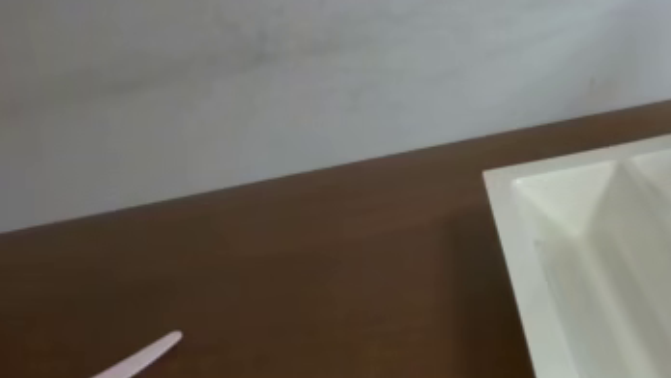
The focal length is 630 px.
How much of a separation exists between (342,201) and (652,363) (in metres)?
0.318

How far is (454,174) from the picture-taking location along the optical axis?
0.548m

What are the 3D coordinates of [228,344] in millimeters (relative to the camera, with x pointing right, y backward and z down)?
(-69, -420, 103)

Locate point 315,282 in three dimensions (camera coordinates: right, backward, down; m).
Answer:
(-0.013, -0.457, 0.068)

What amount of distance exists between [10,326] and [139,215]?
17.1cm

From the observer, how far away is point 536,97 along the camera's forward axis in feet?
1.907

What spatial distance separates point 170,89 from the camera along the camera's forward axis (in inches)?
24.67

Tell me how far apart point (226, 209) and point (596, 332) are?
383 mm

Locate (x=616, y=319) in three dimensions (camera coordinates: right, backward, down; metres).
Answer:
(0.157, -0.329, 0.073)

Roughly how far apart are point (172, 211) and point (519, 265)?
41.8cm

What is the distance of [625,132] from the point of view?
529mm

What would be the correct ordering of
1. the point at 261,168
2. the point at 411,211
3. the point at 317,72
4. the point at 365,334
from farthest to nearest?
1. the point at 261,168
2. the point at 317,72
3. the point at 411,211
4. the point at 365,334

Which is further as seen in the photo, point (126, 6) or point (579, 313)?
point (126, 6)

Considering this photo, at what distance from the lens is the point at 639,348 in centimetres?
30.6

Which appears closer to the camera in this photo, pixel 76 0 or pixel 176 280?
pixel 176 280

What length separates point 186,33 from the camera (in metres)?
0.603

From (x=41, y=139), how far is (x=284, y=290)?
347mm

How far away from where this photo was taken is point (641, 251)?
34.8 cm

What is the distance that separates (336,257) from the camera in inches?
18.87

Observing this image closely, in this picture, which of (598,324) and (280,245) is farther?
(280,245)

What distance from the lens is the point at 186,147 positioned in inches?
25.59

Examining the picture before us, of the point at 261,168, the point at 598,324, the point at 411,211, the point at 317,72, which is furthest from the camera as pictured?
the point at 261,168
